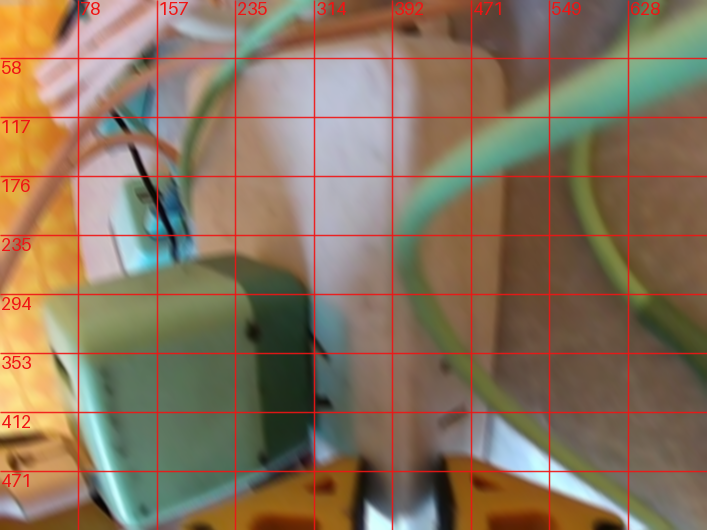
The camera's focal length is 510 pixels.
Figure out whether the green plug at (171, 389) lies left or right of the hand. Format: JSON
{"value": "left"}
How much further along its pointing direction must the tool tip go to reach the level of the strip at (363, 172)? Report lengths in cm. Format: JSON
{"value_cm": 1.3}
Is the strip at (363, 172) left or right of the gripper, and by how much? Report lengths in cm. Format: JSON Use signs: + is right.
{"right_cm": -0.8}
